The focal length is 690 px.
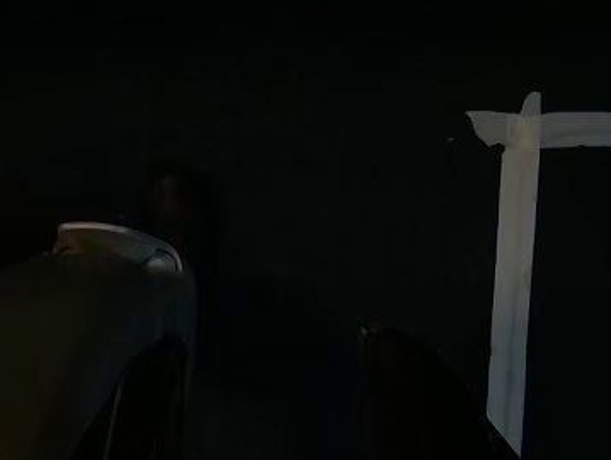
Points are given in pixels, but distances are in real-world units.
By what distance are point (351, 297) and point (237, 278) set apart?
0.111m

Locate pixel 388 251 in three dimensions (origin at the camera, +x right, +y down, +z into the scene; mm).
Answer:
(78, 20, 669)

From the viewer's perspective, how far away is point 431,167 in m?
0.665

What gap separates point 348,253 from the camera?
665mm

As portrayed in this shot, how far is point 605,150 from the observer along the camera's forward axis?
2.235 ft

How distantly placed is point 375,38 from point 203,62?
6.26 inches

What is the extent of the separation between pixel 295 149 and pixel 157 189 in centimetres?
13.5

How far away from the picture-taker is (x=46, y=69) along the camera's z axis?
61.3 centimetres

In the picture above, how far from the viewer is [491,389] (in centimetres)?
69.6

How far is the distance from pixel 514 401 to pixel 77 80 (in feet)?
1.714

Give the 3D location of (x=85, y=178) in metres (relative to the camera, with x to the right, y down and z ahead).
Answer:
(-0.206, -0.049, 0.627)

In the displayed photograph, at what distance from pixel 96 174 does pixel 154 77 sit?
10.5cm

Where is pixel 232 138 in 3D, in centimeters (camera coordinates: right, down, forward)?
(-6.9, -8.5, 64.0)

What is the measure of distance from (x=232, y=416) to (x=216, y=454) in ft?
0.136

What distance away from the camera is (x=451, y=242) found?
67.5cm

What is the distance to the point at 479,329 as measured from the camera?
0.688 meters

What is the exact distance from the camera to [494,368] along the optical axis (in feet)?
2.277

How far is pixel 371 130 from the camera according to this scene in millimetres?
655
